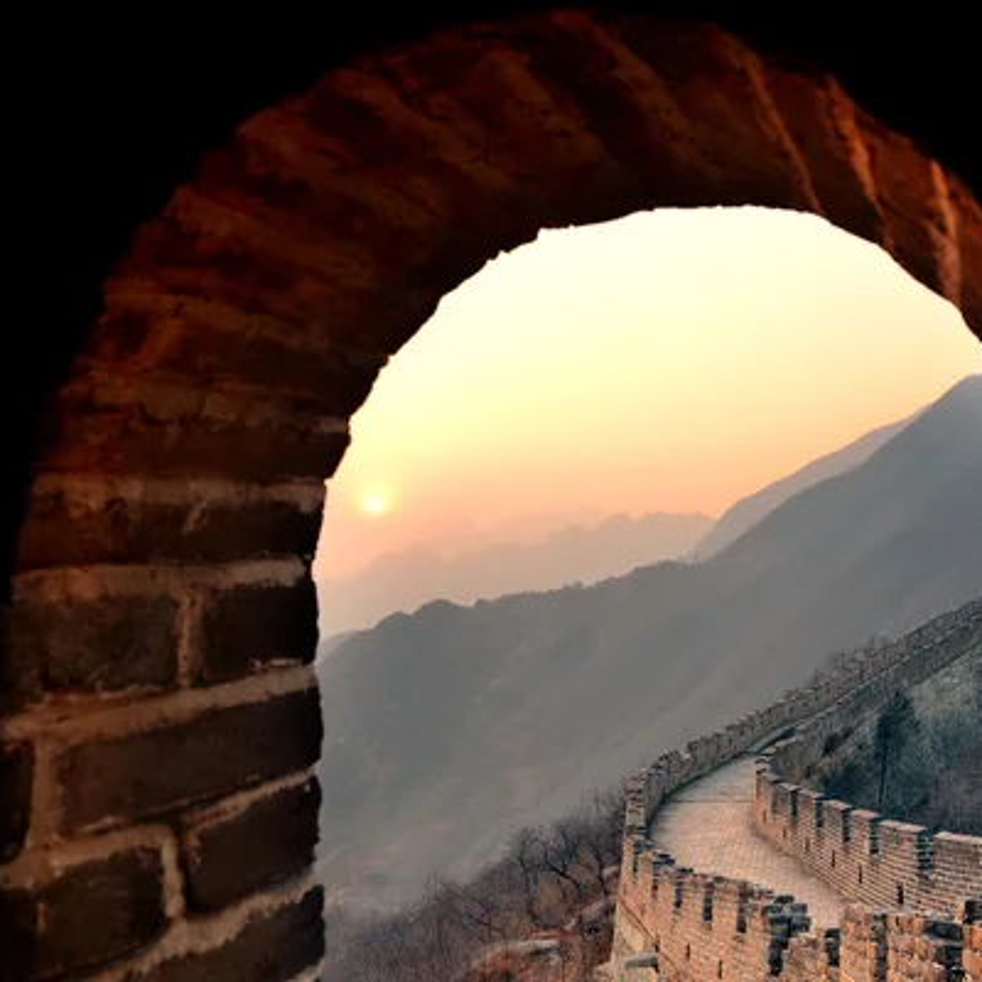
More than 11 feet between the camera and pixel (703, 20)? No
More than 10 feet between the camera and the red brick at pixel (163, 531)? No
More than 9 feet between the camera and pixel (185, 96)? No
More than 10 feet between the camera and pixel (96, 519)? No
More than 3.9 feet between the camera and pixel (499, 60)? Yes
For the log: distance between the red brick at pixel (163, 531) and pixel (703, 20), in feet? 2.7
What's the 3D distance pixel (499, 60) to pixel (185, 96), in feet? 1.1
